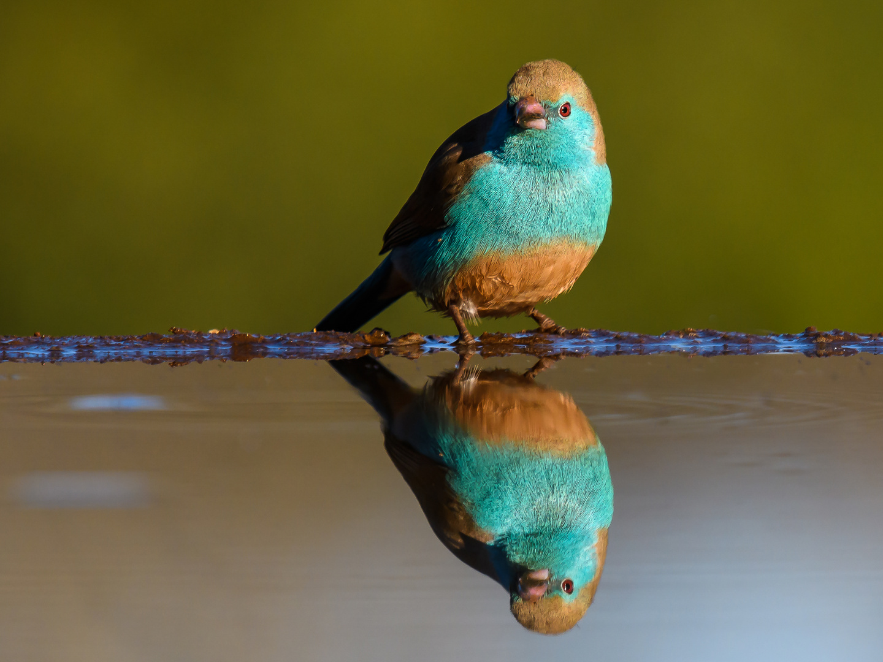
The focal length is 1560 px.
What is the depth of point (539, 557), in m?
0.187
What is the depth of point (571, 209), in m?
0.314
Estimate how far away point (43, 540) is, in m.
0.187
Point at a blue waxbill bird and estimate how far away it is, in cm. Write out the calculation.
Position in the image: (499, 211)
Opposite edges: (353, 330), (594, 102)
Size in pixels = √((594 − 353)² + (330 − 102)²) = 332 px
Real size ≈ 6.8 cm
Depth = focal length × real size / size in pixels = 1560 × 6.8 / 332 = 32.0 cm
